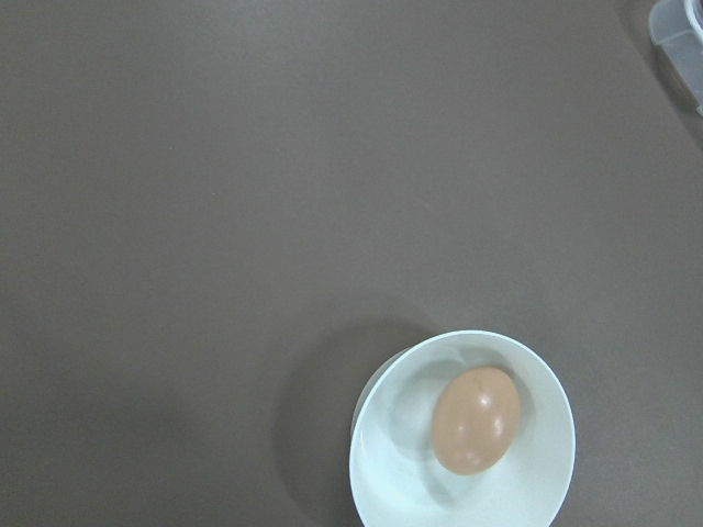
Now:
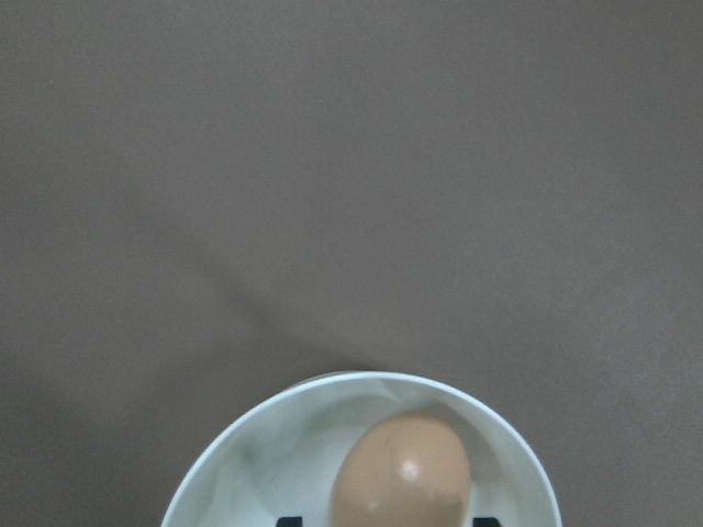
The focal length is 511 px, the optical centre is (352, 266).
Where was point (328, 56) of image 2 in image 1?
[436, 152]
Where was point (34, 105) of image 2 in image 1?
[264, 164]
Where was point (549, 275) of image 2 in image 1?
[556, 294]
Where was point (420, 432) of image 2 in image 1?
[492, 376]
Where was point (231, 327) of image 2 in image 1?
[368, 312]
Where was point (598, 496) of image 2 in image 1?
[581, 440]
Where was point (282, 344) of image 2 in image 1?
[398, 325]
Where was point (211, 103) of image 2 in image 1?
[368, 173]
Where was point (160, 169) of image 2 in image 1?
[335, 210]
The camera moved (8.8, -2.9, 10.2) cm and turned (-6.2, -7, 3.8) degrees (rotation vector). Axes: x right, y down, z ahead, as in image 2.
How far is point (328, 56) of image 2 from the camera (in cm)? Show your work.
Same point in image 1: (436, 152)
Lens distortion: small
Without the rotation = (436, 152) rotated by (6.2, 7, -3.8) degrees = (495, 80)
Disparity in x = 495 - 328 = 167 px
Pixels from centre = 495 - 352 = 143 px
Depth = (focal length * move right - pixels from centre * move ahead) / disparity = (511 * 8.8 - 143 * 10.2) / 167 = (4496.8 - 1458.6) / 167 = 3038.2 / 167 = 18.2 cm
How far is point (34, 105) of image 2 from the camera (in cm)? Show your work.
Same point in image 1: (264, 164)
Lens distortion: small
Without the rotation = (264, 164) rotated by (6.2, 7, -3.8) degrees = (317, 111)
Disparity in x = 317 - 34 = 283 px
Pixels from centre = 317 - 352 = -35 px
Depth = (focal length * move right - pixels from centre * move ahead) / disparity = (511 * 8.8 - (-35) * 10.2) / 283 = (4496.8 - (-357)) / 283 = 4853.8 / 283 = 17.2 cm
